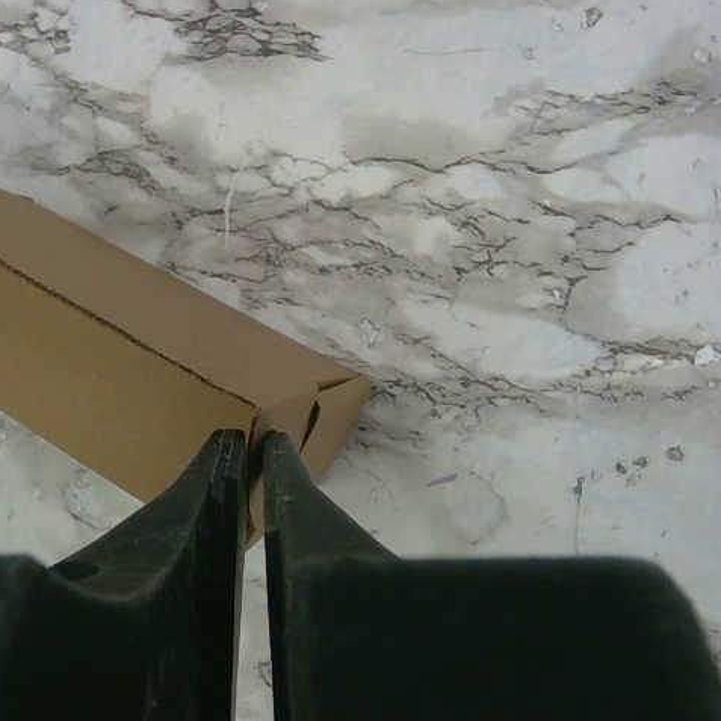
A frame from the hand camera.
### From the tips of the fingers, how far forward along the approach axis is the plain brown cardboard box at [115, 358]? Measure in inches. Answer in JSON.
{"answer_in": 1.6}

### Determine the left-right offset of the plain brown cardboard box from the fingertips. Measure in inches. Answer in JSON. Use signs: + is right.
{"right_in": -1.6}

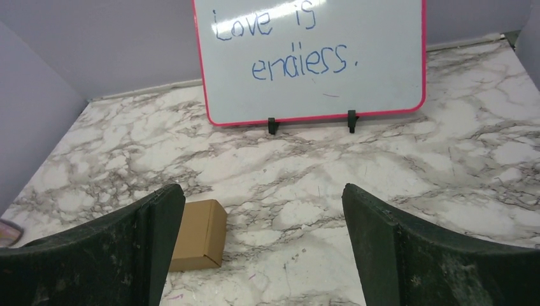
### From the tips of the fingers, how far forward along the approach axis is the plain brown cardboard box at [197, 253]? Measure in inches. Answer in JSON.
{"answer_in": 2.4}

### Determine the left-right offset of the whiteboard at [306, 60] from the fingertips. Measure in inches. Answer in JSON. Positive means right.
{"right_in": 2.7}

